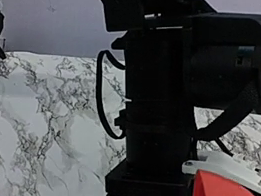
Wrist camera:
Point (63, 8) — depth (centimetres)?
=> Somewhere near 74.3 centimetres.
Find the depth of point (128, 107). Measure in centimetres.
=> Somewhere near 27.7 centimetres.
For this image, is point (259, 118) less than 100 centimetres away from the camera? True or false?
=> True.
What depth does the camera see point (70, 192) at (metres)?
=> 0.395 metres or so.
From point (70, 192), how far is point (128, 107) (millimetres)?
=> It comes to 172 millimetres.
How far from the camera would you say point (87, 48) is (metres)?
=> It's about 0.800 metres away.
